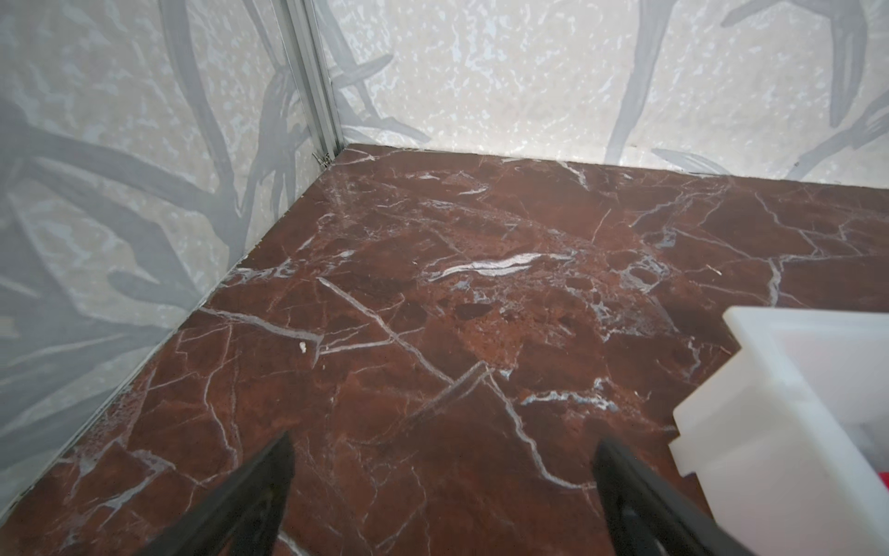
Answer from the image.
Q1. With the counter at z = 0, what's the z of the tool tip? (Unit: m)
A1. 0.081 m.

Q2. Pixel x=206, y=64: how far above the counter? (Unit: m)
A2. 0.111 m.

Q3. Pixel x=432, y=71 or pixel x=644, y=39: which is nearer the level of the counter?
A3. Pixel x=432, y=71.

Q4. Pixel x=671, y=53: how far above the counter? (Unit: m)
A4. 0.097 m.

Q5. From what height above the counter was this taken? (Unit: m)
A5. 0.184 m.

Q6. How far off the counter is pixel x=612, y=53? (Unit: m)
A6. 0.095 m.

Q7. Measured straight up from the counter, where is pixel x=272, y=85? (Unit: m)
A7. 0.074 m.

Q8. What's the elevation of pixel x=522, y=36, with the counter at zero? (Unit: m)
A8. 0.108 m.

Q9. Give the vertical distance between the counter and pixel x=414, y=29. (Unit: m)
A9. 0.113 m.

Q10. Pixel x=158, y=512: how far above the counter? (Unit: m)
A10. 0.000 m.

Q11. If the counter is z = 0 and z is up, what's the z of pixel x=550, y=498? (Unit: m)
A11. 0.000 m.

